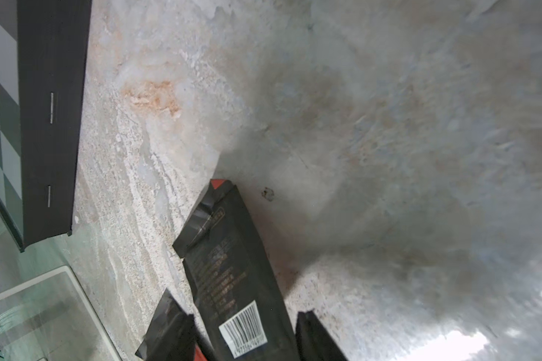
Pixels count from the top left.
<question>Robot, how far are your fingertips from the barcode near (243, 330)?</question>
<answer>15 mm.</answer>
